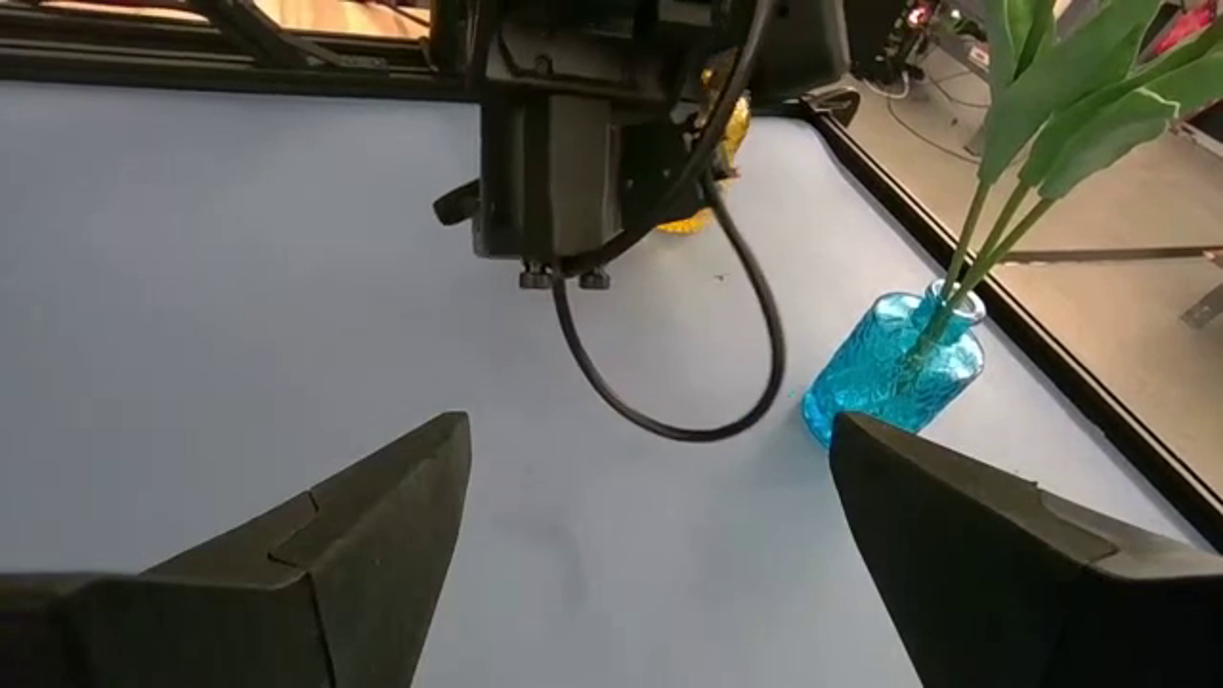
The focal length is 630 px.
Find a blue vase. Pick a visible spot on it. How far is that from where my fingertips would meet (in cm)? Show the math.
Where the fingertips would meet: at (668, 445), depth: about 10.9 cm
Blue vase: at (897, 369), depth: about 31.7 cm
Ahead = object depth - fingertip depth = 31.7 - 10.9 = 20.8 cm
Right of the fingertips: about 13.7 cm
Down from the fingertips: about -0.3 cm
Straight-line distance = sqrt(ahead^2 + right^2 + down^2) = sqrt(20.8^2 + 13.7^2 + (-0.3)^2) = 24.9 cm
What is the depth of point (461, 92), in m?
0.524
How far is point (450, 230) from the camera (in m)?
0.413
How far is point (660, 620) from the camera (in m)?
0.273
